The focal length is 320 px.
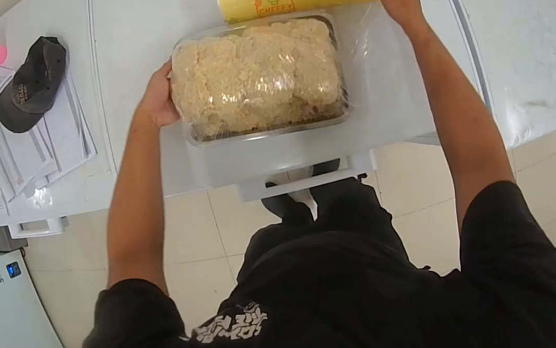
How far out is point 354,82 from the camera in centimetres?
57.3

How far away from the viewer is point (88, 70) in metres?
0.626

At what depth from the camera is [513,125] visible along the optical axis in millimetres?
580

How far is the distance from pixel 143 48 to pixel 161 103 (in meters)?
0.209

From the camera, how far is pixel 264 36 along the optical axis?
0.458 meters

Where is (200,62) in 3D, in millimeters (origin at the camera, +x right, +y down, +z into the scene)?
(-122, -173, 468)

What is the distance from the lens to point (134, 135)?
46.4 cm

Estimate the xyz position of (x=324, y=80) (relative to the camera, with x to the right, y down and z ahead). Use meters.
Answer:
(0.073, -0.143, 0.474)

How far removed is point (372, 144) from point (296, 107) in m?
0.176

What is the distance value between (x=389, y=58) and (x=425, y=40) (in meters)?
0.163

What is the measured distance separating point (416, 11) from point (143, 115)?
47.6 centimetres

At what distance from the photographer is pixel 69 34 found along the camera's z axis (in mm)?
618

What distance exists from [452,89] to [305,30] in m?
0.244

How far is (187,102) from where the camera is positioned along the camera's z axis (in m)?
0.488

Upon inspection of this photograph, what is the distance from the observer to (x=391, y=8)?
1.415ft

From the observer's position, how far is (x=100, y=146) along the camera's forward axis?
64.8 cm

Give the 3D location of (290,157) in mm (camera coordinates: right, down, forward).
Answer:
(23, -30, 601)
